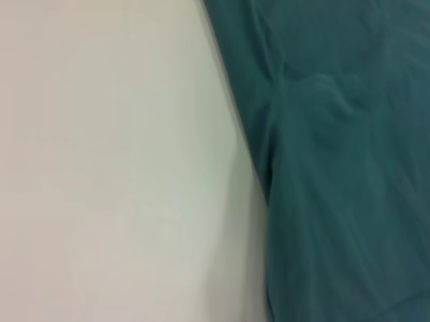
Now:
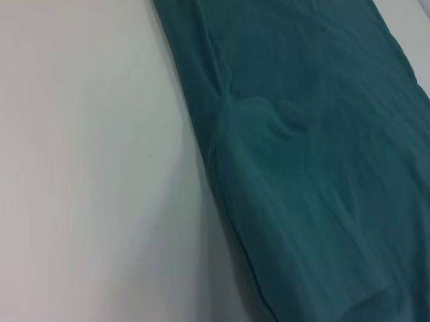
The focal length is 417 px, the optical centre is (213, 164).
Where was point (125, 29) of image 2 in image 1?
[151, 40]
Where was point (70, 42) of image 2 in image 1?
[93, 67]
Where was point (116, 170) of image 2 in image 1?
[137, 200]
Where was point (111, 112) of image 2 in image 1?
[134, 138]
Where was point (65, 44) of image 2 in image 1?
[88, 70]
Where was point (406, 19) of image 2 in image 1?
out of view
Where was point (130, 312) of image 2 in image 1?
out of view
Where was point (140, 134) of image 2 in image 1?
[164, 157]
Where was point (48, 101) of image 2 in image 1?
[69, 136]
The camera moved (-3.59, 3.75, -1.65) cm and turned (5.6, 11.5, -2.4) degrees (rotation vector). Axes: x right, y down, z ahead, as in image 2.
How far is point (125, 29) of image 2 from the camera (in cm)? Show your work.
Same point in image 1: (151, 40)
Lens distortion: small
Without the rotation = (151, 40) rotated by (-5.6, -11.5, 2.4) degrees = (69, 74)
Disparity in x = 69 - 125 = -56 px
Pixels from centre = 69 - 213 = -144 px
Depth = (focal length * move right - pixels from centre * move ahead) / disparity = (417 * (-3.59) - (-144) * (-1.65)) / (-56) = (-1497.03 - 237.6) / (-56) = -1734.63 / (-56) = 31.0 cm
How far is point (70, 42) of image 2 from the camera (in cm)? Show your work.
Same point in image 1: (93, 67)
Lens distortion: small
Without the rotation = (93, 67) rotated by (-5.6, -11.5, 2.4) degrees = (3, 96)
Disparity in x = 3 - 70 = -67 px
Pixels from centre = 3 - 213 = -210 px
Depth = (focal length * move right - pixels from centre * move ahead) / disparity = (417 * (-3.59) - (-210) * (-1.65)) / (-67) = (-1497.03 - 346.5) / (-67) = -1843.53 / (-67) = 27.5 cm
